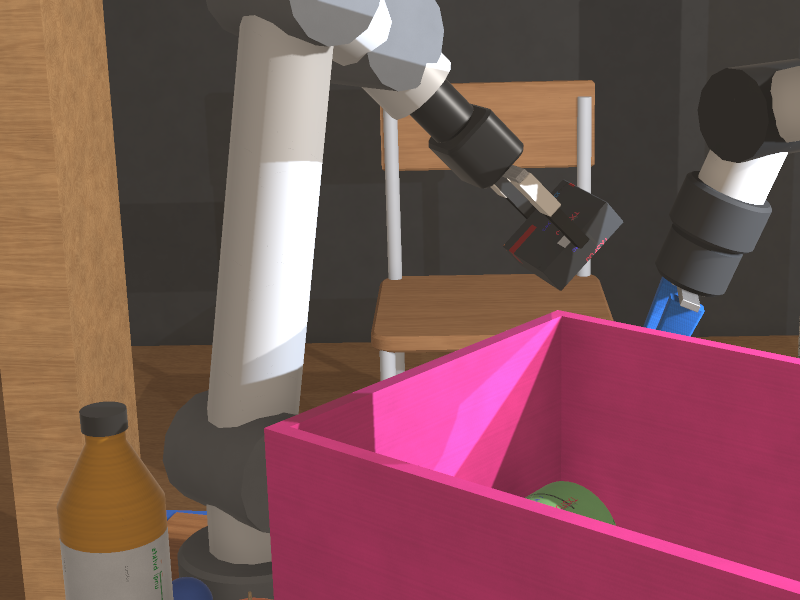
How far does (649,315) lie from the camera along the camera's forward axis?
4.161 feet

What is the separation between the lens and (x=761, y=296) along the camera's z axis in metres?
4.021

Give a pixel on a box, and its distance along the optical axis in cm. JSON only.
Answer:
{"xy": [551, 243], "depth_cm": 131.7}

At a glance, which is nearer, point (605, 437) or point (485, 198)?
point (605, 437)

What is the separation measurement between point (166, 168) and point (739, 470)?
3139 mm

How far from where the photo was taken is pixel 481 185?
1273 millimetres

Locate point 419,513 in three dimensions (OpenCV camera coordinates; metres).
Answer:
(0.011, 0.116, 0.801)

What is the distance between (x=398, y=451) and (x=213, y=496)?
20.3 centimetres

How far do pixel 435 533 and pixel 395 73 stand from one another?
0.519m

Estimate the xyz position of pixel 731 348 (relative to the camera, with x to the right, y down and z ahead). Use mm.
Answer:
(222, 33, 988)

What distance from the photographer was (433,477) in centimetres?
79.2

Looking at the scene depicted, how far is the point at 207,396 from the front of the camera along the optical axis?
113.5 centimetres

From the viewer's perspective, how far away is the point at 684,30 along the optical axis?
383.1cm

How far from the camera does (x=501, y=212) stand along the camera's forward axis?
13.068 ft

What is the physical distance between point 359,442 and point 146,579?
0.549ft

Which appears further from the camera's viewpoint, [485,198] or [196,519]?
[485,198]

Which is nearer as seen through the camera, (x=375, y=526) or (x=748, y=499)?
(x=375, y=526)

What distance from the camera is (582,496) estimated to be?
1019 mm
